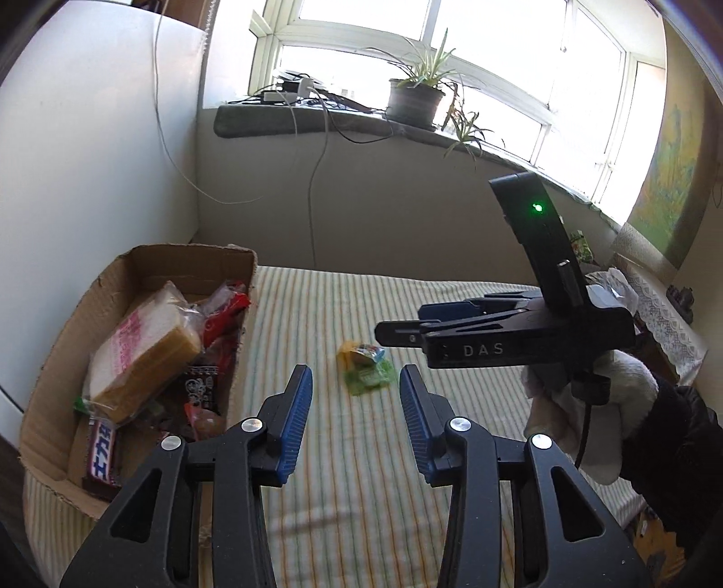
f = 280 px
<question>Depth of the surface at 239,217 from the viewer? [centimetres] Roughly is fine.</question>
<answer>Approx. 64 centimetres</answer>
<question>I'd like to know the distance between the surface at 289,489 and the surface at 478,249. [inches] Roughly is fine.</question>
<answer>Approx. 32 inches</answer>
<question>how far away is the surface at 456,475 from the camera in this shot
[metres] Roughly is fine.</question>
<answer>Approx. 0.06 metres</answer>
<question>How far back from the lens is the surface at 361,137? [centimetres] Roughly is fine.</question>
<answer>Approx. 55 centimetres</answer>
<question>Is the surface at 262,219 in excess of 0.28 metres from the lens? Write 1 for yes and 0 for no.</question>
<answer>1</answer>
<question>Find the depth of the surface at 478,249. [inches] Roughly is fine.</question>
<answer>Approx. 31 inches</answer>
